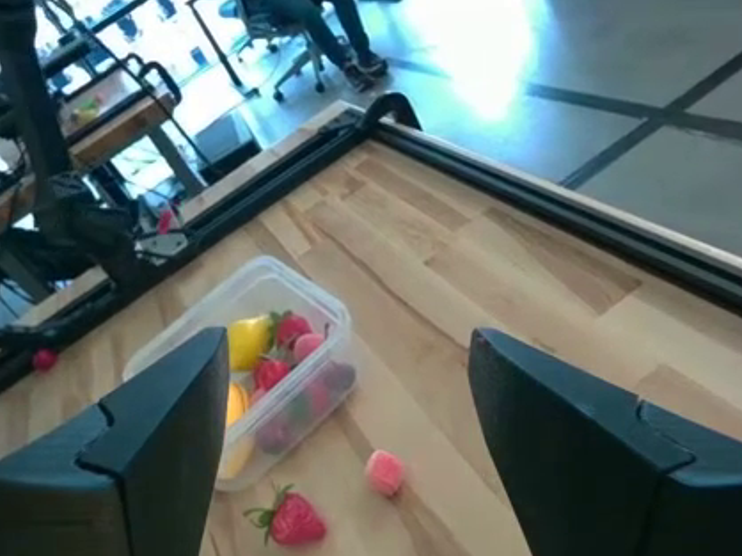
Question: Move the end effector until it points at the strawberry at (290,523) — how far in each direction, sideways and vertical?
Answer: The alignment correction needed for the strawberry at (290,523) in the end effector's frame is 0.023 m left and 0.229 m down.

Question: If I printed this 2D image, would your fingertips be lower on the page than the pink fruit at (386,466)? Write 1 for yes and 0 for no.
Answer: 0.

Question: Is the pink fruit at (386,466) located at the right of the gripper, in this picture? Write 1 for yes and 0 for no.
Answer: 1

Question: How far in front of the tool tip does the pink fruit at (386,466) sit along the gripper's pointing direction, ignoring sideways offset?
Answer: Along where the gripper points, the separation between its tips and the pink fruit at (386,466) is 0.201 m.

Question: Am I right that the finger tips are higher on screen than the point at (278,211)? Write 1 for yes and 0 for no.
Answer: 0.

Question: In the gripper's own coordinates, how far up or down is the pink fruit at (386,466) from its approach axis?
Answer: In the gripper's frame, the pink fruit at (386,466) sits relative to its pointing line, up or down, at 0.196 m down.

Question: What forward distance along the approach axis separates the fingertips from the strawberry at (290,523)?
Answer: Looking down the gripper's axis, the fingertips are behind the strawberry at (290,523) by 0.187 m.

